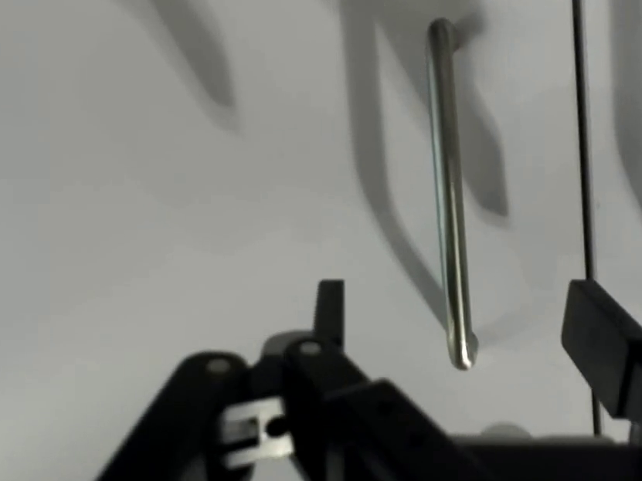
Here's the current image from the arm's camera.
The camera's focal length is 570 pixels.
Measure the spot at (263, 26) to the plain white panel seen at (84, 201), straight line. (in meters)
About 0.097 m, straight-line.
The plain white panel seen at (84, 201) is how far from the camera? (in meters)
That's 0.226 m.
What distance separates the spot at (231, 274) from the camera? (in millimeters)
I'd say 219 mm.
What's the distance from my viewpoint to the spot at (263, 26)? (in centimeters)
The spot at (263, 26) sits about 20.3 cm away.
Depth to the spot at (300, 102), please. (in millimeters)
It's about 204 mm away.
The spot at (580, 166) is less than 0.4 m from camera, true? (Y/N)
Y.
